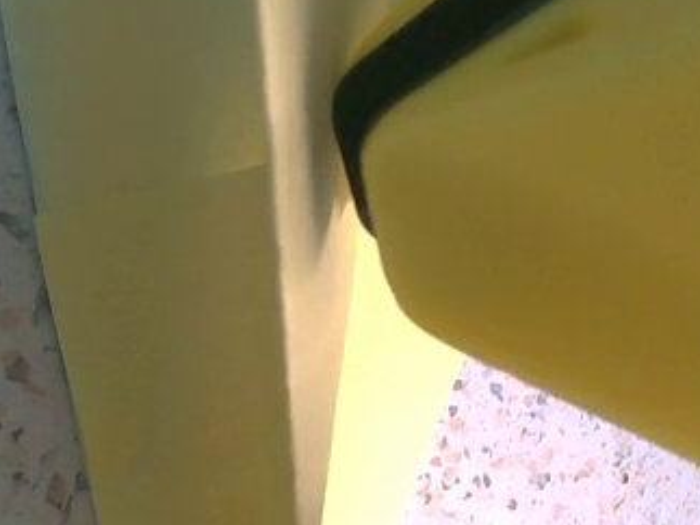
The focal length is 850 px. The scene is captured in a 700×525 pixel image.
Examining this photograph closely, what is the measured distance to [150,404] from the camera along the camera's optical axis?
8.6cm

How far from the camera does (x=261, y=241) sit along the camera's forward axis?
85 mm

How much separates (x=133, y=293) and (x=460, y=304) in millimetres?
40

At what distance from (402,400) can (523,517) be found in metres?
0.041

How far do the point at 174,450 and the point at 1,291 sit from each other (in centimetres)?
2.4

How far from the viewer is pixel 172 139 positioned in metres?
0.082

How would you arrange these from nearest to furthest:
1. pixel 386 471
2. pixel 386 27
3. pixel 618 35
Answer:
pixel 618 35
pixel 386 27
pixel 386 471

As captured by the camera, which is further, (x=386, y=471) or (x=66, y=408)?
(x=386, y=471)

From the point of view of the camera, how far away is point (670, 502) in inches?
7.12

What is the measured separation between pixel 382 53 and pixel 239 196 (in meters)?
0.023

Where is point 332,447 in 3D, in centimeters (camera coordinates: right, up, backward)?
(-0.2, -2.4, -10.8)

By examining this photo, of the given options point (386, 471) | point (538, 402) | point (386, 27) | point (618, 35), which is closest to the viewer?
point (618, 35)

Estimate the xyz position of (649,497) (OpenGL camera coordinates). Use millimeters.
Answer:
(61, -48, -174)

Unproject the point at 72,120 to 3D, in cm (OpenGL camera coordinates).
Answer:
(-2.7, 1.4, -8.1)

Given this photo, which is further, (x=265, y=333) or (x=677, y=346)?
(x=265, y=333)

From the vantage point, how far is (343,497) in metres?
0.113

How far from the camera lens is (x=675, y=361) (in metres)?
0.048

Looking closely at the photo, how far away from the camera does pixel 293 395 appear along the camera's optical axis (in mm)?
90

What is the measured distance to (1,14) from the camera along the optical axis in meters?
0.081

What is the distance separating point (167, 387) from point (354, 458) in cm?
3.6

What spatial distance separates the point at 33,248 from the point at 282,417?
0.103 ft

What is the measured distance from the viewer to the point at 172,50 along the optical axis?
0.080 metres
